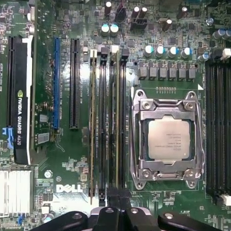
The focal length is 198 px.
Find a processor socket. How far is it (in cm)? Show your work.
Location: (169, 139)
Edges: (166, 99), (166, 179)
Size in the image = 179 − 99 = 80 px
Physical size ≈ 8.3 cm
Distance from the camera = focal length × physical size ÷ size in the image = 198 × 8.3 ÷ 80 = 20.5 cm
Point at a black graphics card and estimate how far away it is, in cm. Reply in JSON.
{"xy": [21, 100], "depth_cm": 13.0}
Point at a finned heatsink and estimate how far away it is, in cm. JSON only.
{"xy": [6, 191], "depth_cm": 18.5}
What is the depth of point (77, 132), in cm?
20.1
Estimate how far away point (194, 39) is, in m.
0.213
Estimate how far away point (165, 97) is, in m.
0.208
